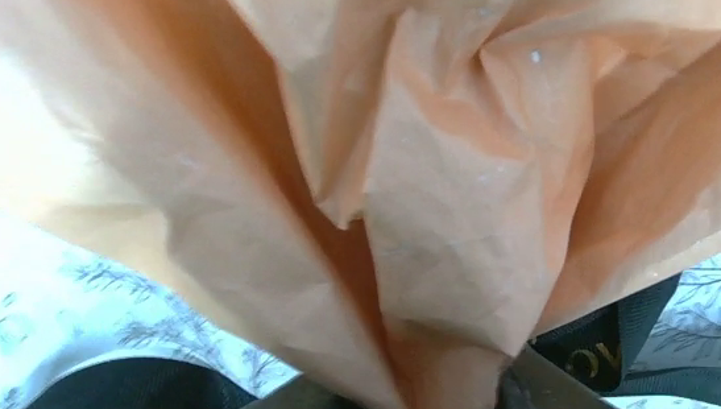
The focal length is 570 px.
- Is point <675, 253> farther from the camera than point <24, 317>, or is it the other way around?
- Point <24, 317>.
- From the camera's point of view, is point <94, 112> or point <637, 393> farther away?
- Point <637, 393>.
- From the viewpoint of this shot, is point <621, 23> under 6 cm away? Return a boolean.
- False
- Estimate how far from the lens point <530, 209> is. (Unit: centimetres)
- Around 8.4 cm.
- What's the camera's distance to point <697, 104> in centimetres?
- Around 9.3 cm.
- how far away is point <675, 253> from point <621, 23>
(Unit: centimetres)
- Around 4.0 cm.
